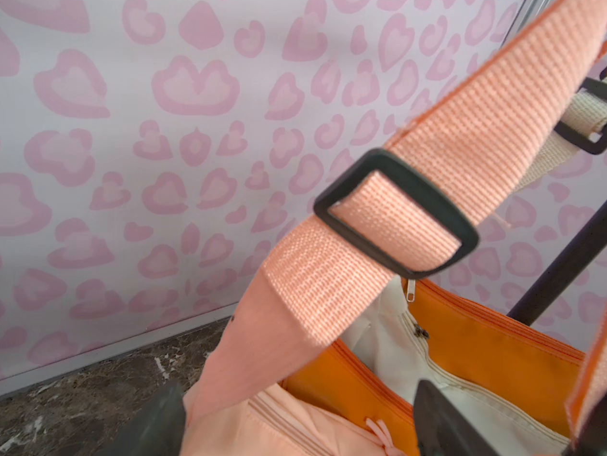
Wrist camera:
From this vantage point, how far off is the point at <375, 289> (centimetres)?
Roughly 11.4 cm
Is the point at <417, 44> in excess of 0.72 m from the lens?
No
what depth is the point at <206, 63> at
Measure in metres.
Roughly 0.360 m
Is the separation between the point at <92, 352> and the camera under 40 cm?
No
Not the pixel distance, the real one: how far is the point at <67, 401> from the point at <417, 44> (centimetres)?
Roughly 70.1 cm
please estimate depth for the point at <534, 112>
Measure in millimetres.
Roughly 80 mm
